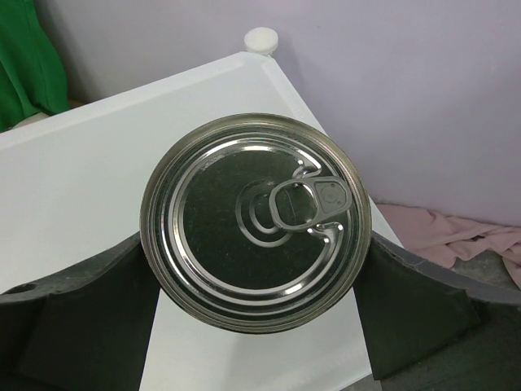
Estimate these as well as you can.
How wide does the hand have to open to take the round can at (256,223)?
~0.083 m
